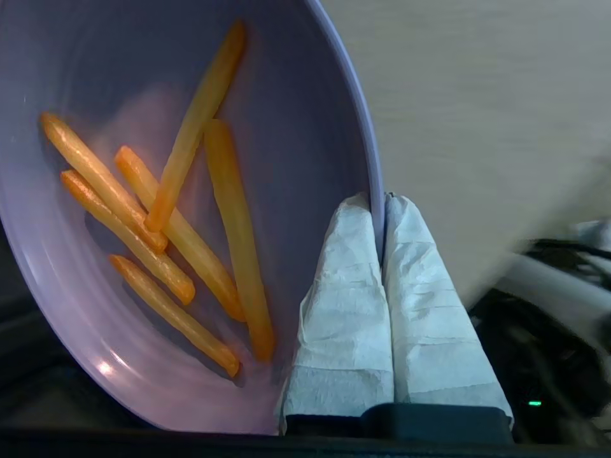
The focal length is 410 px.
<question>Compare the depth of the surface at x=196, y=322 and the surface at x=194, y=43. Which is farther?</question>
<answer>the surface at x=196, y=322</answer>
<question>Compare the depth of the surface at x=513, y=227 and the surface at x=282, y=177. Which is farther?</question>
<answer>the surface at x=513, y=227</answer>
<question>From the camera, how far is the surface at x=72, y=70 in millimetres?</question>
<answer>~188 millimeters</answer>
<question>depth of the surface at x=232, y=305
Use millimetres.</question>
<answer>~181 millimeters</answer>
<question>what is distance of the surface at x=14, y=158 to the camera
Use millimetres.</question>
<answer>~198 millimeters</answer>
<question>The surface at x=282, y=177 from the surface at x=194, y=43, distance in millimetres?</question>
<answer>~63 millimeters</answer>
